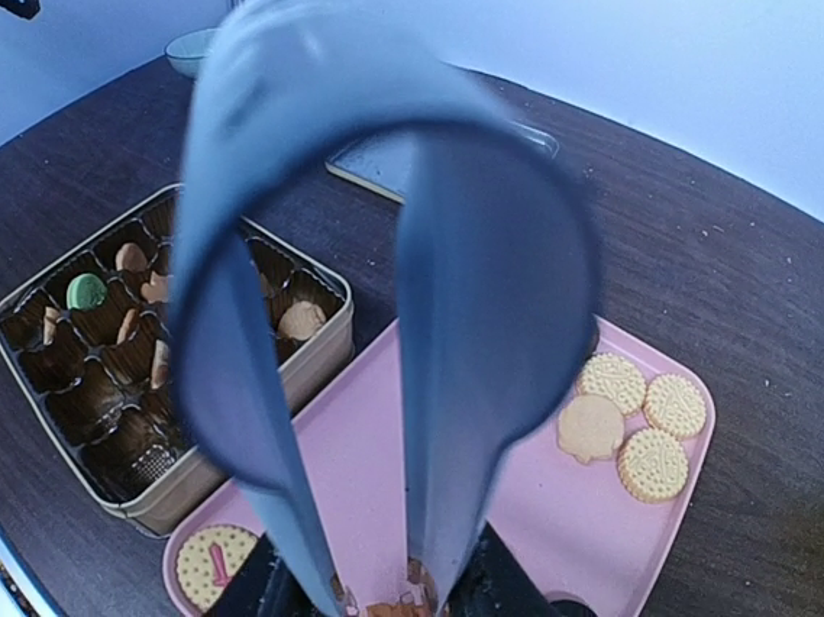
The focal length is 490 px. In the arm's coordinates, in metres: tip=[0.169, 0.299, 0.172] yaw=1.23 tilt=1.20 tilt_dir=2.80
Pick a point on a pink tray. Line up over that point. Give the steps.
Pink tray: pixel (594, 545)
Where the gripper would land: (378, 604)
Offset right in the image ≈ 0.119 m
Offset up in the image ≈ 0.022 m
Image right, in the arm's axes = (cos(yaw), sin(yaw)) = (cos(1.23), sin(1.23)) = (0.334, 0.942)
Image up, in the arm's axes = (-sin(yaw), cos(yaw)) = (-0.942, 0.334)
Move = offset right · image right + offset up · image up = 0.119 · (0.334, 0.942) + 0.022 · (-0.942, 0.334) = (0.019, 0.119) m
Goal = tip + move = (0.169, 0.299) + (0.019, 0.119) = (0.188, 0.418) m
Distance to move = √(0.019² + 0.119²) = 0.121 m
Lined up before the move (within 0.02 m)? 0.121 ≥ 0.02, so no
